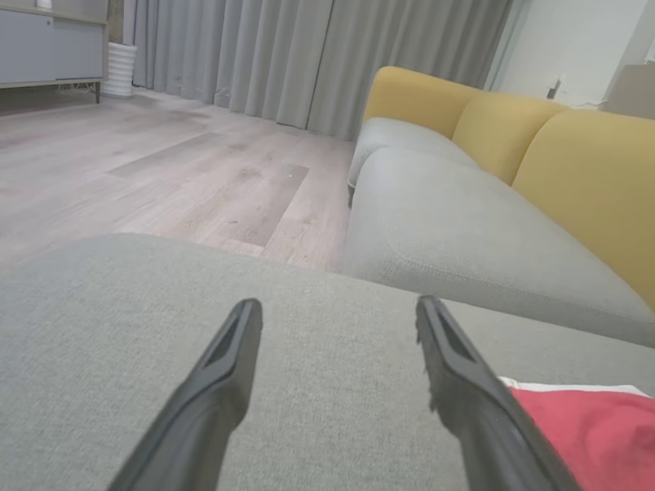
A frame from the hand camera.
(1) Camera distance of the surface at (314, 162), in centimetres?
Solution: About 269.6 cm.
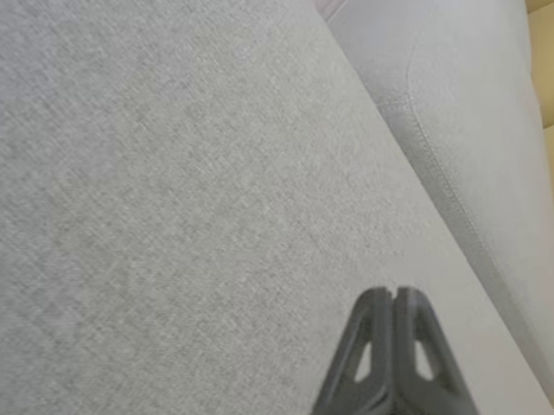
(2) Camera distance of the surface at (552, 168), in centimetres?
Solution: About 142.2 cm.
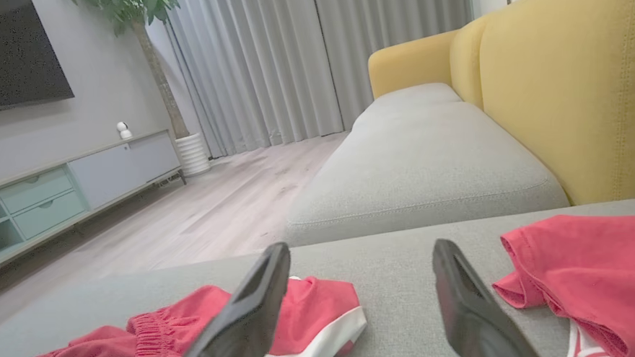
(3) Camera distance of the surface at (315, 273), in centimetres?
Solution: About 40.2 cm.
